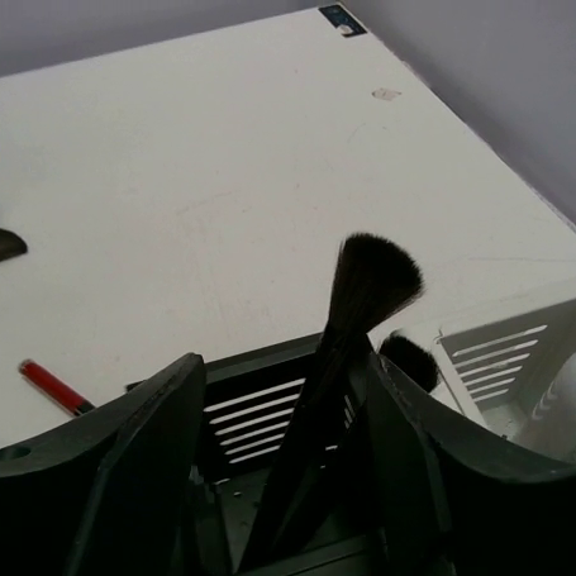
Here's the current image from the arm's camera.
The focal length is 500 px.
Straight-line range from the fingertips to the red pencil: 25.2 centimetres.
